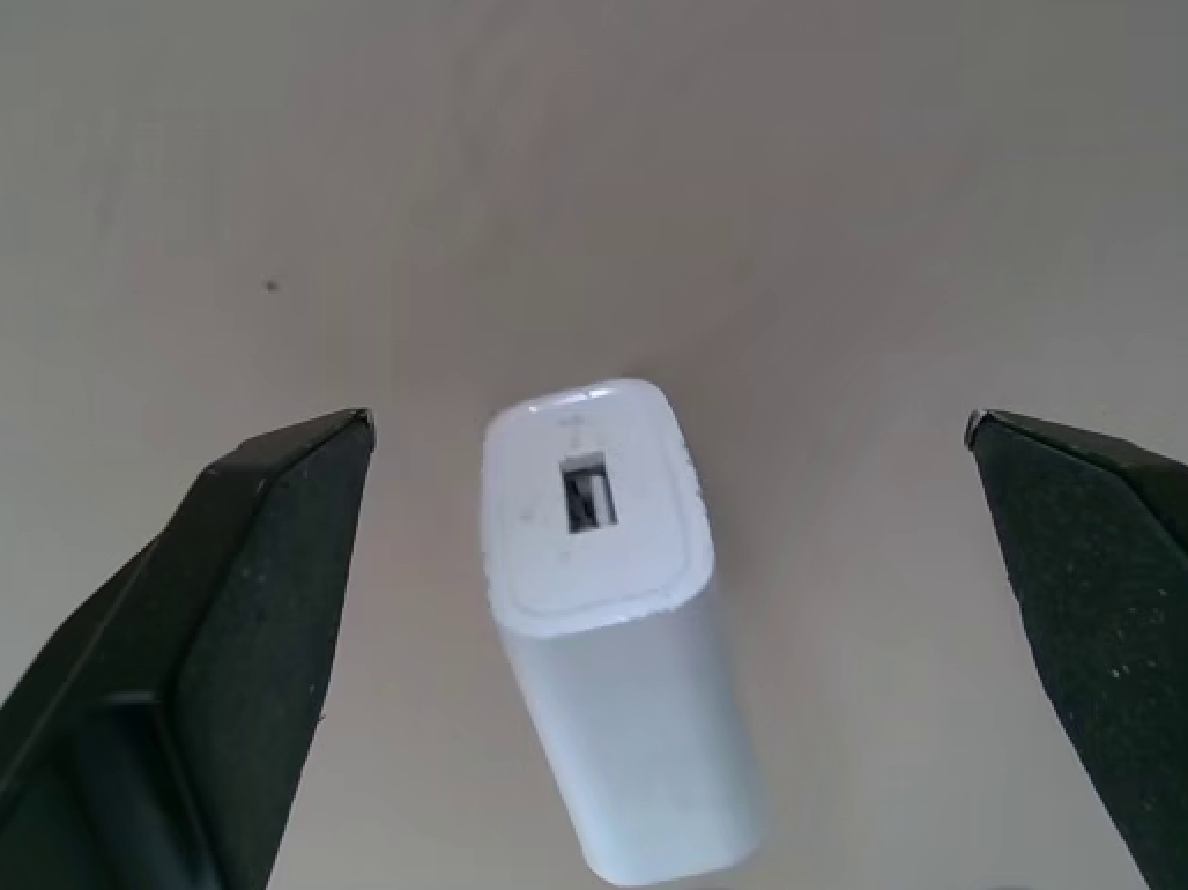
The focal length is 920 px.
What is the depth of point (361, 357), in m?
0.117
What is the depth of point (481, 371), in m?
0.119
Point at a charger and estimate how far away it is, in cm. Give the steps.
Location: (618, 629)
Edge pixels: (509, 657), (717, 615)
Apparent size = sqrt((717 - 509)^2 + (657 - 615)^2) = 212 px
Physical size ≈ 2.2 cm
Depth = focal length * physical size / apparent size = 920 * 2.2 / 212 = 9.5 cm
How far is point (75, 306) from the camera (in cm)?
11.0
